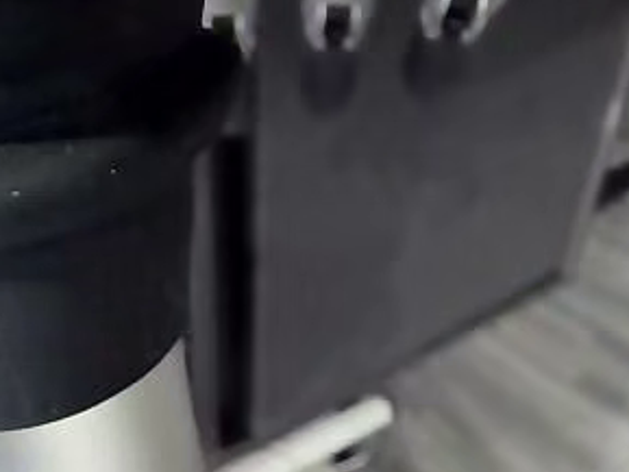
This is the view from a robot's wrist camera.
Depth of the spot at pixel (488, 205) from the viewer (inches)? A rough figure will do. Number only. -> 19
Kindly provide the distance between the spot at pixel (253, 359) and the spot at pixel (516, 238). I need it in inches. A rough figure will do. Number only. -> 10
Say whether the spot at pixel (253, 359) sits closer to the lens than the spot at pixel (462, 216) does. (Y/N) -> Y
